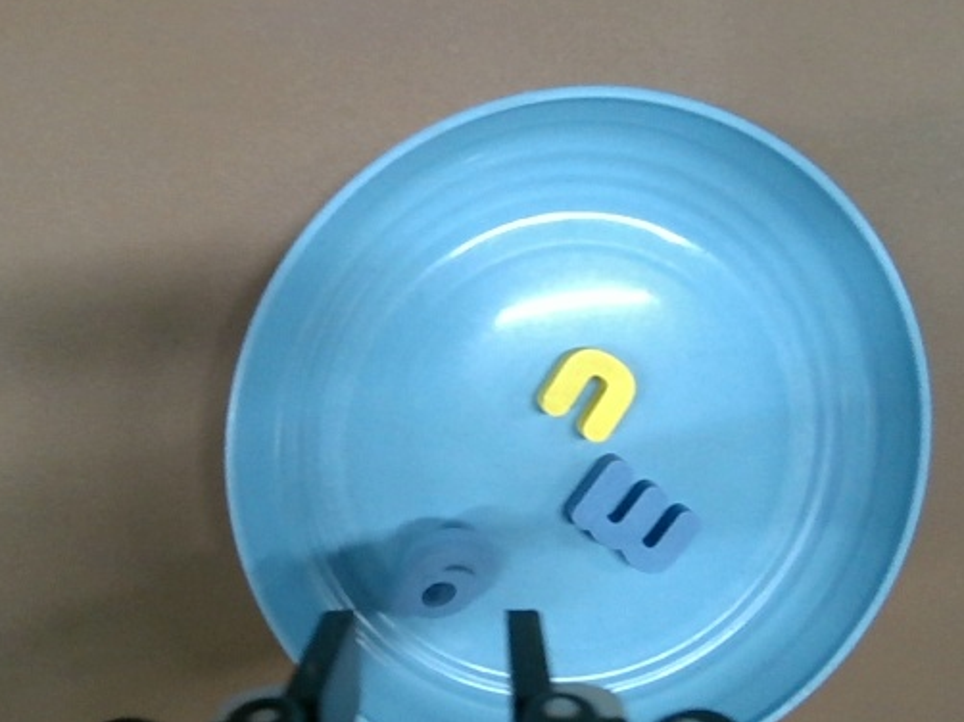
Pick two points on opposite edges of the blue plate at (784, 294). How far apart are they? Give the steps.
Physical size ≈ 19.5 cm
Edges: (230, 495), (925, 357)
Size in pixels = √((925 - 230)² + (495 - 357)²) = 709 px
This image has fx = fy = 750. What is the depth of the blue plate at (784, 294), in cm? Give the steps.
Depth = focal length × physical size / size in pixels = 750 × 19.5 / 709 = 20.6 cm
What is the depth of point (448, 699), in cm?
22.0
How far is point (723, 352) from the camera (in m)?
0.225
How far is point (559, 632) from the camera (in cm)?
23.0
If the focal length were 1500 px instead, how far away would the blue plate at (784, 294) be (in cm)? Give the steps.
Depth = focal length × physical size / size in pixels = 1500 × 19.5 / 709 = 41.3 cm
